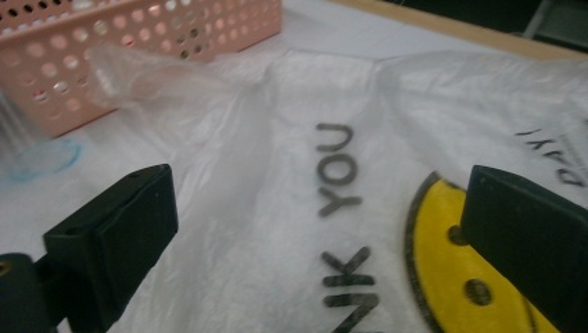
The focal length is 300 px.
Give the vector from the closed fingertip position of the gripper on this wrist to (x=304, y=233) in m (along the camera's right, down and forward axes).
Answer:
(-0.002, 0.030, 0.062)

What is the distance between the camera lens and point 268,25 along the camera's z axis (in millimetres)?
338

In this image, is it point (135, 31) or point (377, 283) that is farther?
point (135, 31)

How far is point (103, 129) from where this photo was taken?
0.248 meters

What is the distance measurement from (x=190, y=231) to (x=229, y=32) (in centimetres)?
21.6

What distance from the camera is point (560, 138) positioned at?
0.698 ft

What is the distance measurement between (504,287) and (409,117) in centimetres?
13.7

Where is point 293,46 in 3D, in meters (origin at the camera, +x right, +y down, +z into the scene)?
(0.001, -0.136, 0.337)

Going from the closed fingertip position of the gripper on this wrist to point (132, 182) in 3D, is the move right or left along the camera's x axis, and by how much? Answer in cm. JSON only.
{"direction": "left", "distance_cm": 5.1}

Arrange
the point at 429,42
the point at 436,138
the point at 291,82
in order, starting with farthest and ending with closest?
the point at 429,42 > the point at 291,82 > the point at 436,138

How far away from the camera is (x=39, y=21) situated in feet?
1.128

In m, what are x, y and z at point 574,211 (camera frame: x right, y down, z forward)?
(0.059, 0.009, 0.063)

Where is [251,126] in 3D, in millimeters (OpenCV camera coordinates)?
(-33, -33, 243)

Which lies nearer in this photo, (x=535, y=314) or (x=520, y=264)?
(x=520, y=264)

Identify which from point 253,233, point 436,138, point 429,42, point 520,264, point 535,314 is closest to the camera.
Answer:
point 520,264

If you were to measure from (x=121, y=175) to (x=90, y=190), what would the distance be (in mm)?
21

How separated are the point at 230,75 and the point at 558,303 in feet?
0.933

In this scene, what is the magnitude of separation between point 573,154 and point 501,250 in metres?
0.188

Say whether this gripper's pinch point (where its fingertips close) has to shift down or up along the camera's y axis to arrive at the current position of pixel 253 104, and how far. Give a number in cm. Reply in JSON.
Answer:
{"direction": "up", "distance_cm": 6.3}

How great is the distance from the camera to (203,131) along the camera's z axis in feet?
0.797

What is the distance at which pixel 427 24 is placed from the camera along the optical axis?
0.397m

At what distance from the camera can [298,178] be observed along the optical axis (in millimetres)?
201

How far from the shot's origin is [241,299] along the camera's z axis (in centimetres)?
15.5

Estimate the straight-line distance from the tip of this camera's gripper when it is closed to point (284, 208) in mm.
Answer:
78

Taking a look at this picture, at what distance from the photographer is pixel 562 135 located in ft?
0.702

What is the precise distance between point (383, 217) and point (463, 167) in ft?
0.232

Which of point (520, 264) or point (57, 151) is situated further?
point (57, 151)
